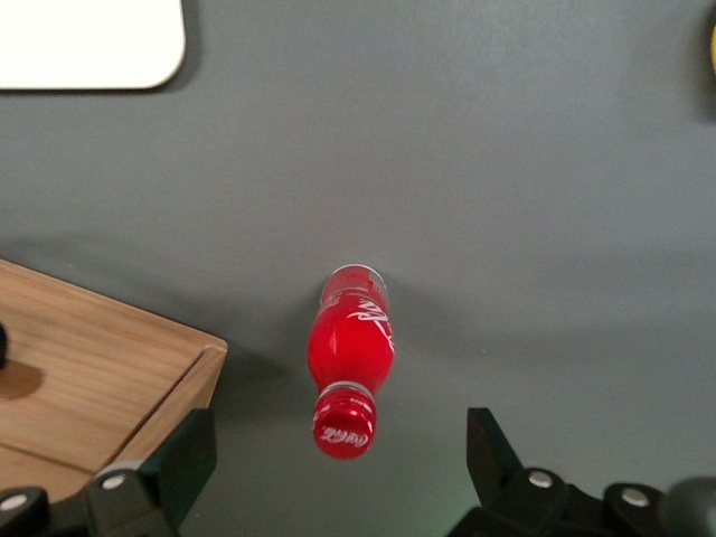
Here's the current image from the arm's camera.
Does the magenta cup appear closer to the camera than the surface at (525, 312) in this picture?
Not in frame

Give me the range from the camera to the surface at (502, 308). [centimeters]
36.6

